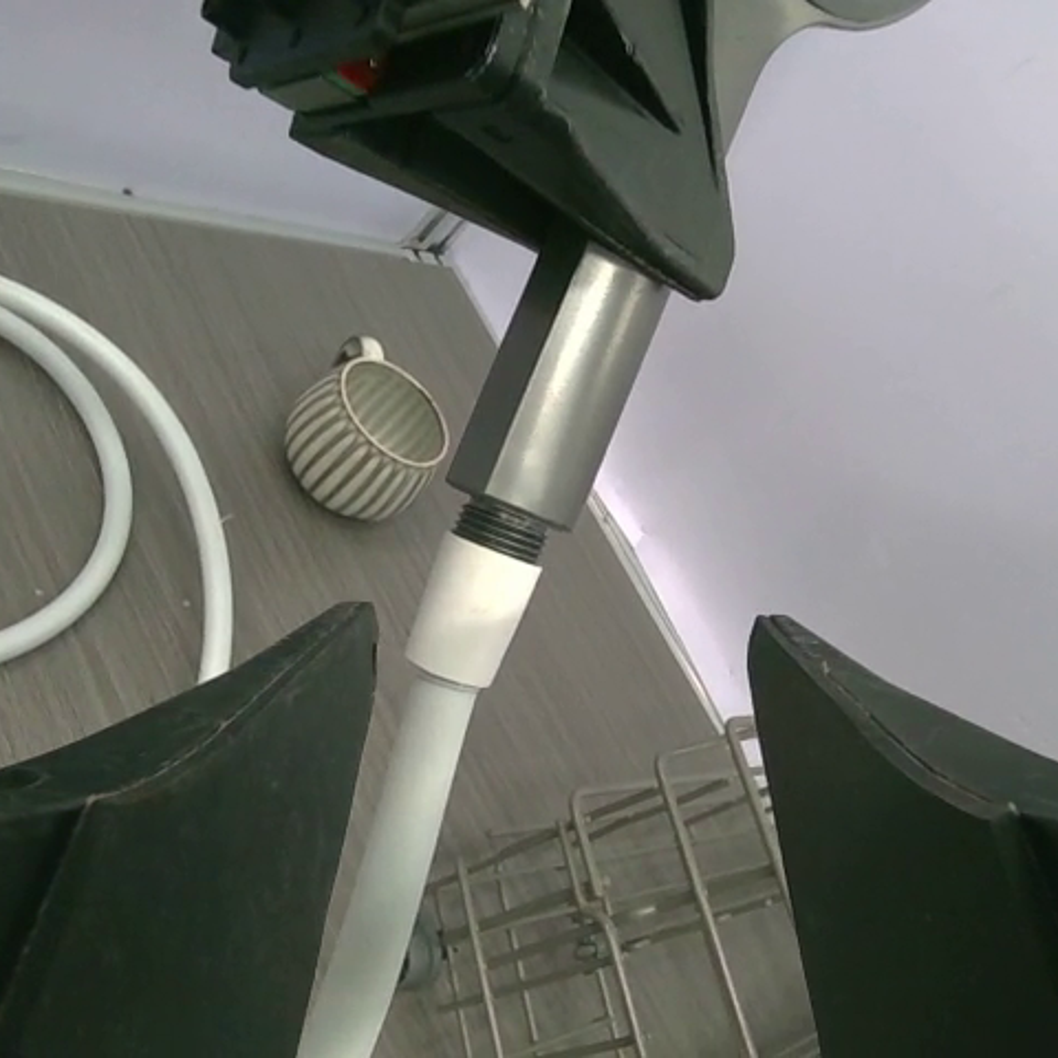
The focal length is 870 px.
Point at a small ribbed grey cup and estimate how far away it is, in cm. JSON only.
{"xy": [342, 441], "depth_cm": 53.0}
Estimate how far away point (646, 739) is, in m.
0.69
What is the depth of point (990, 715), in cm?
68.1
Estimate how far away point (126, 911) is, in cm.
6.8
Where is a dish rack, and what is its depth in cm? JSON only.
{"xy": [651, 968], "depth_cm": 56.3}
